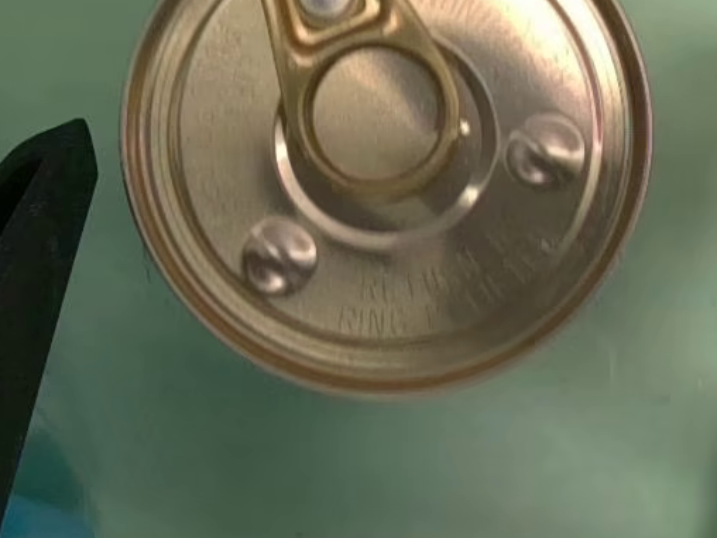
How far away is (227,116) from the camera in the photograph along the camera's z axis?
4.57 inches

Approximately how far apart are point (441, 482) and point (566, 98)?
7.5cm

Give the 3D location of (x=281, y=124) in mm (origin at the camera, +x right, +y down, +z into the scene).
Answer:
(-10, -19, 116)

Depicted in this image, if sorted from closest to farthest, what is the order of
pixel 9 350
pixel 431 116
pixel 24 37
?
pixel 9 350, pixel 431 116, pixel 24 37

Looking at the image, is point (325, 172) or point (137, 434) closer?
point (325, 172)

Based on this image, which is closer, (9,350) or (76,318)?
(9,350)

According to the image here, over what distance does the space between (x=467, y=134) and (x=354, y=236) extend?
1.9 cm

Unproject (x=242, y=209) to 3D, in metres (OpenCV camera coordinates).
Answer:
(-0.015, -0.008, 0.118)

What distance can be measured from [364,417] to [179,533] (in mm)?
39

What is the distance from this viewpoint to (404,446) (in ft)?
0.524

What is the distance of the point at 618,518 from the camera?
0.160 metres

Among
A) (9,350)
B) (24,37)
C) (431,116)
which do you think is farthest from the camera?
(24,37)

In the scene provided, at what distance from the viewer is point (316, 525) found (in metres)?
0.163

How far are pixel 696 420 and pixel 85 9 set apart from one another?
0.404 ft

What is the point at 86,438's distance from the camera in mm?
162

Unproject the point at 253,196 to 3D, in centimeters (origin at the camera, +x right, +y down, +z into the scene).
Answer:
(-1.4, -0.9, 11.8)

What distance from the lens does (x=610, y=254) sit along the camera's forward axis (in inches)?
4.68

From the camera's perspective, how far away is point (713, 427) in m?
0.157

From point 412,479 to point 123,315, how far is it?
0.186 feet

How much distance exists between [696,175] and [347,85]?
6.7 cm

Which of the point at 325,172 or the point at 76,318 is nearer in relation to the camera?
the point at 325,172

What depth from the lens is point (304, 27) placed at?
113 millimetres

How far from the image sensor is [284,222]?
0.388ft
